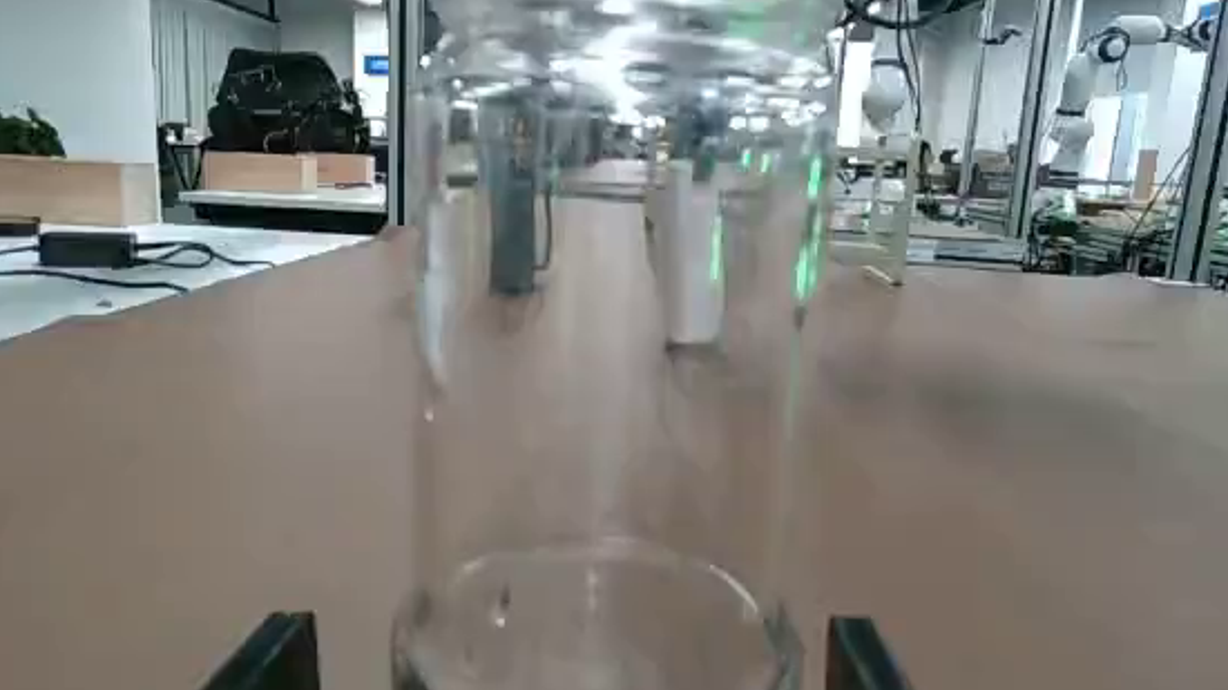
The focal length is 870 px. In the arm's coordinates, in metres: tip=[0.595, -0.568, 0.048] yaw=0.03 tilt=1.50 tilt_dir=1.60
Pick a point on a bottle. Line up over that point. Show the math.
Bottle: at (599, 650)
Going straight down, the gripper lands: below the image
Gap right in the image ≈ 0.005 m
Gap up in the image ≈ -0.042 m, after correcting for the viewing angle (in raw pixels, the point is above the landing spot)
Image right, in the arm's axes = (cos(yaw), sin(yaw)) = (cos(0.03), sin(0.03)) = (1.000, 0.030)
Image up, in the arm's axes = (-sin(yaw), cos(yaw)) = (-0.030, 1.000)
Move = gap right × image right + gap up × image up = 0.005 × (1.000, 0.030) + (-0.042) × (-0.030, 1.000) = (0.006, -0.042) m
Goal = tip + move = (0.595, -0.568) + (0.006, -0.042) = (0.601, -0.610) m
Length of the move = √(0.006² + (-0.042)²) = 0.042 m
Lined up before the move (within 0.02 m)? 0.042 ≥ 0.02, so no
